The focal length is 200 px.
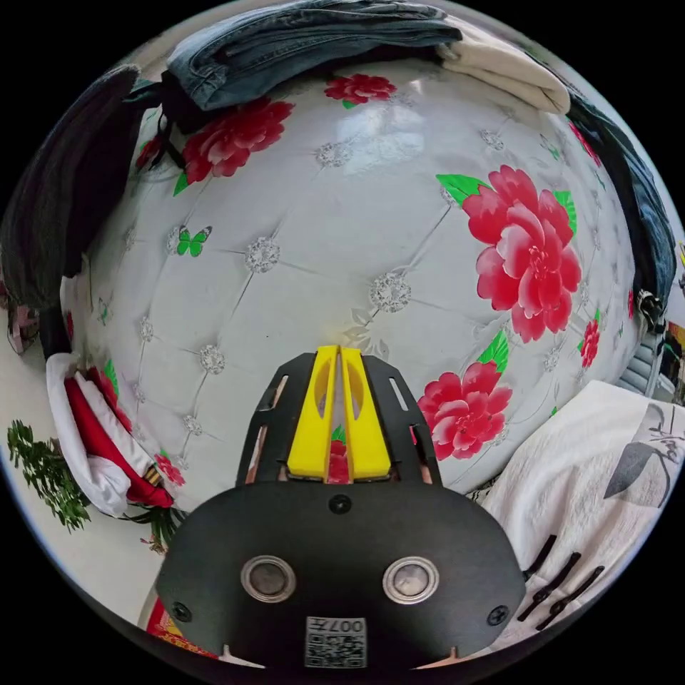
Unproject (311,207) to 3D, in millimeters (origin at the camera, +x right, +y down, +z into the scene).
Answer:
(-33, -137, 167)

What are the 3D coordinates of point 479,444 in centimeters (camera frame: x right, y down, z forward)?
(19.0, 13.6, 22.6)

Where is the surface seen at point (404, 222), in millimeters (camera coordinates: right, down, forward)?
(57, -121, 168)

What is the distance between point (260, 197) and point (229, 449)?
328mm

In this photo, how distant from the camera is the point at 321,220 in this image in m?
0.170

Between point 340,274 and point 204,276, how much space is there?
15.6 cm

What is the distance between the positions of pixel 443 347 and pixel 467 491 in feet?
0.916

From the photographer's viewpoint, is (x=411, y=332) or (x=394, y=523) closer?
(x=394, y=523)

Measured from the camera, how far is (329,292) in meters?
0.187

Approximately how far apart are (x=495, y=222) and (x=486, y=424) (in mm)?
249

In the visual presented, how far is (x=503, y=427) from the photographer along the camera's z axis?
8.61 inches

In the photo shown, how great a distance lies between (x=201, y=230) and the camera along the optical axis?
172 millimetres

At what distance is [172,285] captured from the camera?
18.8 cm

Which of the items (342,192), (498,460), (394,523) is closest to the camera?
(394,523)

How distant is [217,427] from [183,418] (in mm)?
70

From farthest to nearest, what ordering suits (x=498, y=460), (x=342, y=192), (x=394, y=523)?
(x=498, y=460)
(x=342, y=192)
(x=394, y=523)

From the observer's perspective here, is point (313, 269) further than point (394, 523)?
Yes

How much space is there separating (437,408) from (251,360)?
219 millimetres

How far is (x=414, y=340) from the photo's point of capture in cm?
19.5

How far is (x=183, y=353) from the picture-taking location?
210 millimetres

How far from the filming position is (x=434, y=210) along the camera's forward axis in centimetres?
16.2

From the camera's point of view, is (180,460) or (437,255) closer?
(437,255)

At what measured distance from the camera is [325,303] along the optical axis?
190 millimetres
